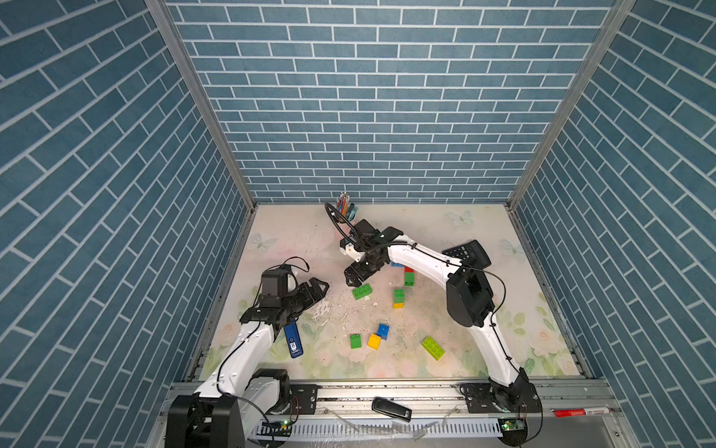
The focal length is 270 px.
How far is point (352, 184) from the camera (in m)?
1.192
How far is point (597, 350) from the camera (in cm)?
81.3
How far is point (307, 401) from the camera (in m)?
0.744
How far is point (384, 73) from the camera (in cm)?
84.5
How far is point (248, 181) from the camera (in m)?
1.177
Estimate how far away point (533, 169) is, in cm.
111.4
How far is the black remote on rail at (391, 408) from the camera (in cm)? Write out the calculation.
Physical size ≈ 10.6 cm
Edge pixels: (371, 401), (411, 415)
Apparent size = √((411 - 371)² + (415 - 401)²) = 42 px
Distance from the camera = focal length · physical size / apparent size = 270 · 10.6 / 42 = 68.1 cm
